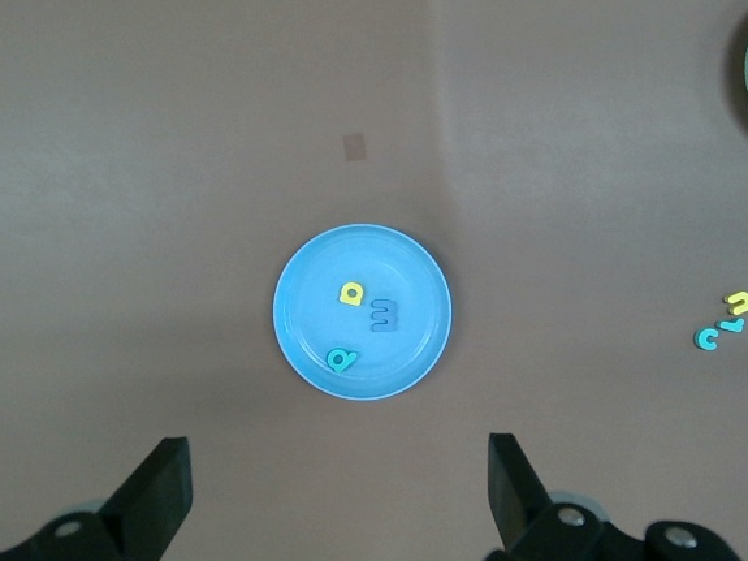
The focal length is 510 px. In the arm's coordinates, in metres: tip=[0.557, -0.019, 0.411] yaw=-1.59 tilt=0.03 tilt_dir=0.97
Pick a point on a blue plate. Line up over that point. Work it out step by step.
Blue plate: pixel (362, 297)
Where the gripper would land: (375, 283)
Gap right in the picture: about -0.016 m
Gap up in the picture: about -0.015 m
Picture right, in the arm's axes = (cos(yaw), sin(yaw)) = (cos(-1.59), sin(-1.59)) = (-0.019, -1.000)
Picture up, in the arm's axes = (-sin(yaw), cos(yaw)) = (1.000, -0.019)
Move = gap right * picture right + gap up * picture up = -0.016 * (-0.019, -1.000) + (-0.015) * (1.000, -0.019) = (-0.015, 0.016) m
Goal = tip + move = (0.557, -0.019) + (-0.015, 0.016) = (0.542, -0.003) m
Length of the move = sqrt((-0.015)^2 + 0.016^2) = 0.022 m
Lined up to begin with (within 0.02 m)? 0.022 >= 0.02, so no
